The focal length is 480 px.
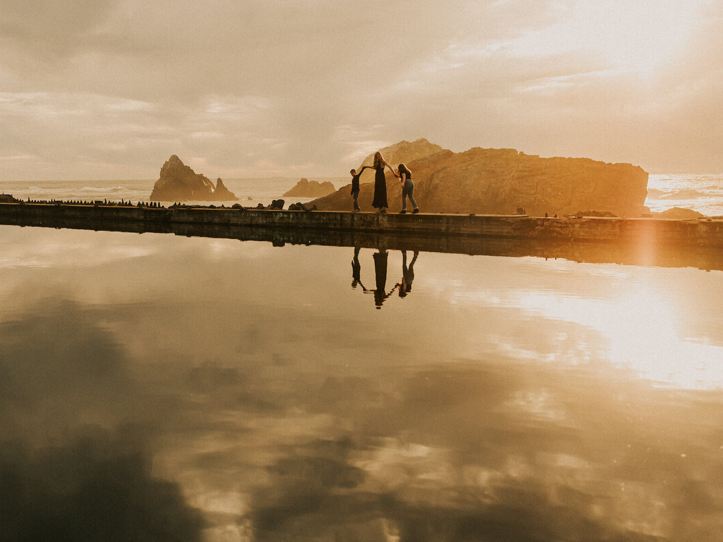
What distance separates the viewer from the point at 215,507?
2.96 metres

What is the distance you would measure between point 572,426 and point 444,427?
1.06m

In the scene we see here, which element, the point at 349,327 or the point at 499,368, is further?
the point at 349,327

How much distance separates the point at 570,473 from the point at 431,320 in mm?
4006

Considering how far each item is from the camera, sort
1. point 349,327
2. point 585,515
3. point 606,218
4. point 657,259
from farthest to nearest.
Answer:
point 606,218 → point 657,259 → point 349,327 → point 585,515

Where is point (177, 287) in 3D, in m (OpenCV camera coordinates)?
(-3.75, 0.34, 9.71)

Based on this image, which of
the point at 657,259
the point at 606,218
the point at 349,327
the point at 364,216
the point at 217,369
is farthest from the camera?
the point at 364,216

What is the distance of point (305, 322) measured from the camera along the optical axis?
7164 mm

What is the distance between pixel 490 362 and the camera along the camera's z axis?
544 centimetres

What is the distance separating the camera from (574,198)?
30.5 m

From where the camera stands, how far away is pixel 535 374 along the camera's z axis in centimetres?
512

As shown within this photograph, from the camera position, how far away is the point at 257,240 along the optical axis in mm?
19193

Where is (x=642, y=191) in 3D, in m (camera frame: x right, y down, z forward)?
(18.41, -5.23, 32.17)

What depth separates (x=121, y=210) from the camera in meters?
27.1

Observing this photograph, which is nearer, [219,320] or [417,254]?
[219,320]

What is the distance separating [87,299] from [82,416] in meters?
5.29

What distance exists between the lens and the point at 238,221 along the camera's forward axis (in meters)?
23.9

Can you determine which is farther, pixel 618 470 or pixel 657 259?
pixel 657 259

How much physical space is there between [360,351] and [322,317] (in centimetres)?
178

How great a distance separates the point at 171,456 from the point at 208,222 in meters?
22.6

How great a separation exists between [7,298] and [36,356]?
4194 millimetres

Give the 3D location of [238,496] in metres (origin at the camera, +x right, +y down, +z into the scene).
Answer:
(-0.79, 1.44, 3.07)

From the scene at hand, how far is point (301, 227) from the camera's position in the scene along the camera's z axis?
2231 cm
